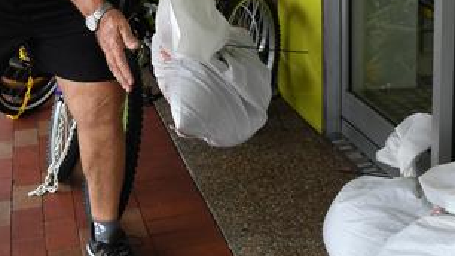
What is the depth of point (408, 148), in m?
3.225
